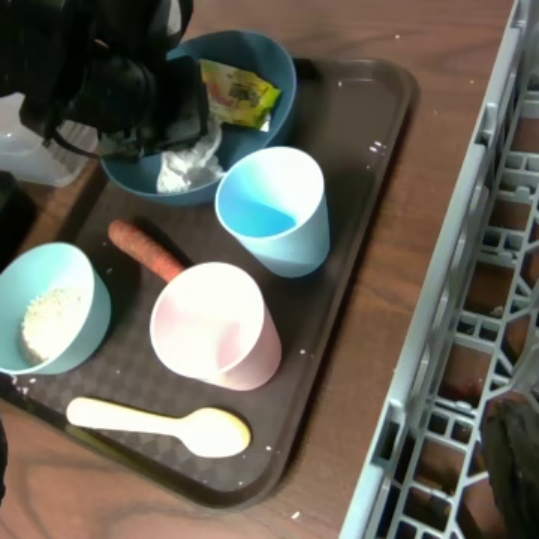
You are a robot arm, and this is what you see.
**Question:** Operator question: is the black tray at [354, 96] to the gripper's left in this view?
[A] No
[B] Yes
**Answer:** [A] No

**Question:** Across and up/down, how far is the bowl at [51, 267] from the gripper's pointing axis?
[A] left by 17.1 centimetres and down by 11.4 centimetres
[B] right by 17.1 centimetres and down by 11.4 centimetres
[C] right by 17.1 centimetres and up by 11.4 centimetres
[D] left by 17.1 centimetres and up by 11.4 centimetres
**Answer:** [A] left by 17.1 centimetres and down by 11.4 centimetres

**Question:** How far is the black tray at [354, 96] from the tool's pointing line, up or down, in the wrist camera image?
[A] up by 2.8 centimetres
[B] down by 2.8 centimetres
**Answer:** [A] up by 2.8 centimetres

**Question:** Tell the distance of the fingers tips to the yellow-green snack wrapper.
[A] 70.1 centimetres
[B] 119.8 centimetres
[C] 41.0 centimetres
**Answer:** [C] 41.0 centimetres

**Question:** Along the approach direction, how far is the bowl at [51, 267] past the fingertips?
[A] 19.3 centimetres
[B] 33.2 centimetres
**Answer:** [B] 33.2 centimetres

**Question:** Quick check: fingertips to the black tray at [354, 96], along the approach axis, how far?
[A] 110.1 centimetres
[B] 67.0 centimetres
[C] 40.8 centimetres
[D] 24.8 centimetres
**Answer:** [C] 40.8 centimetres

